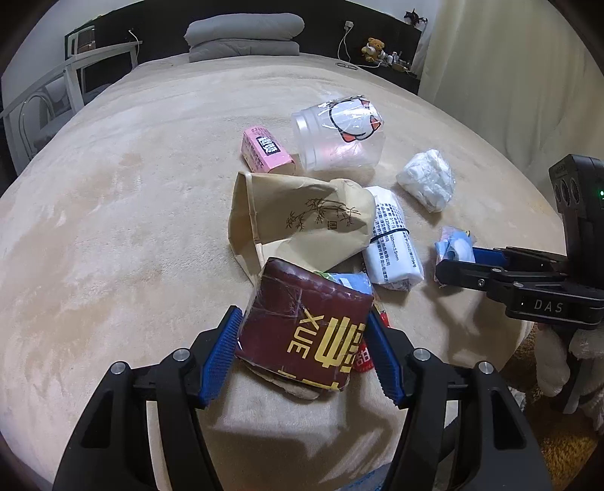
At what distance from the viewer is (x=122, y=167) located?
0.185m

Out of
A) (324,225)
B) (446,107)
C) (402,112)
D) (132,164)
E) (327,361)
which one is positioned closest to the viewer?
(327,361)

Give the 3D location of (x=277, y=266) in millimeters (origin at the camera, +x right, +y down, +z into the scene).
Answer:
(-11, 6, 100)

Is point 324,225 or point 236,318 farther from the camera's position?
point 324,225

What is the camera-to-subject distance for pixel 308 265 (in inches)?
5.80

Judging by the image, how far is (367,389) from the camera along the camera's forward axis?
0.406ft

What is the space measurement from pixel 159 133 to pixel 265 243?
22.3cm

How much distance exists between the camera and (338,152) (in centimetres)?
18.1

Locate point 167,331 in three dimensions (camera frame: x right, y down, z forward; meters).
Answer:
(-0.084, 0.048, 0.120)

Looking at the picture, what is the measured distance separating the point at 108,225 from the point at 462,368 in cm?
25.3

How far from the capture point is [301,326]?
3.85 inches

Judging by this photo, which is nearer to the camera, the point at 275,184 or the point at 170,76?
the point at 275,184

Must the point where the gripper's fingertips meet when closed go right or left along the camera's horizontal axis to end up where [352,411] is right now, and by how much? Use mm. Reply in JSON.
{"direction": "right", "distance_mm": 30}

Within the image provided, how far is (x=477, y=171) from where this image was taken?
362mm

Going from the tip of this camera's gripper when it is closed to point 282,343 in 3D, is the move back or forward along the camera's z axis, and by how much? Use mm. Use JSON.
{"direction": "back", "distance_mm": 33}

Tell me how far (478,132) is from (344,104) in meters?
1.579

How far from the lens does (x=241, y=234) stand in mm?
142

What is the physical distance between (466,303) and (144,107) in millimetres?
558

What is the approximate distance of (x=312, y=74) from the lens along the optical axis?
1.598 feet

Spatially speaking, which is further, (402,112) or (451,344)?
(402,112)

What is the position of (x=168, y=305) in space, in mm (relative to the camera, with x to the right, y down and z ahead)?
(-86, 34, 130)

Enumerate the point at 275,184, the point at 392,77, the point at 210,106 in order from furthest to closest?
the point at 392,77 → the point at 210,106 → the point at 275,184

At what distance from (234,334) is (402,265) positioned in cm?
11.0

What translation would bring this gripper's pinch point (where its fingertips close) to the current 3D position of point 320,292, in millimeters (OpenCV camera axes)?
(7, -18, -32)

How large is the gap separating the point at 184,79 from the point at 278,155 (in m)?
0.551

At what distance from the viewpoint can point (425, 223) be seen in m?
0.202

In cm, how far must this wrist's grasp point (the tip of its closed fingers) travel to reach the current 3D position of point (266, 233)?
5.1
